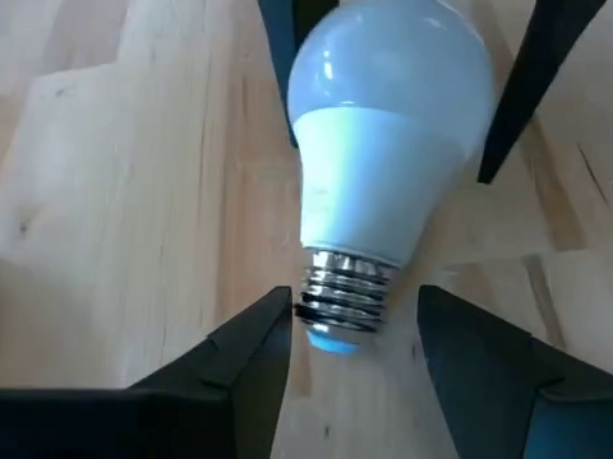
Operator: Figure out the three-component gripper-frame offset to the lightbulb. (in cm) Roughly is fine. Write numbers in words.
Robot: One centimetre right, six centimetres up, one centimetre forward.
